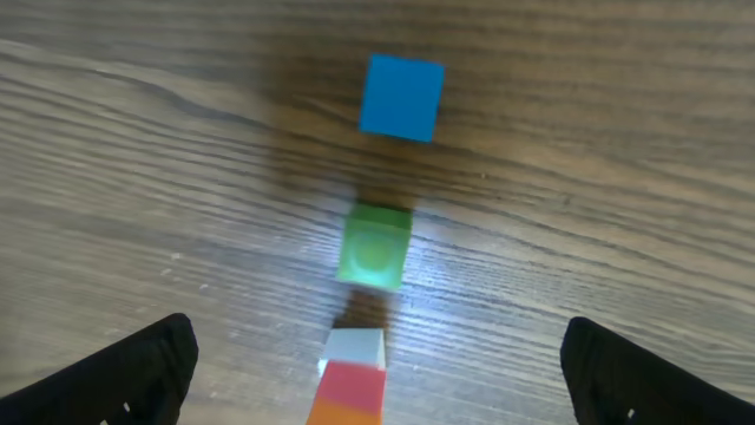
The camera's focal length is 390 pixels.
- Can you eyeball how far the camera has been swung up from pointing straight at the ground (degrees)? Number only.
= 15
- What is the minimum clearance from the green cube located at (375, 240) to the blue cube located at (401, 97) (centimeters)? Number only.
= 3
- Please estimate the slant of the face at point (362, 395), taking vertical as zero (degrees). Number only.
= 3
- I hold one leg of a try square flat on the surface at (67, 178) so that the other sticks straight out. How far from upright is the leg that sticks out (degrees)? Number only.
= 0
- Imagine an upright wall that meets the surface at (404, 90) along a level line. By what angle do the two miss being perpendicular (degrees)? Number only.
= 1
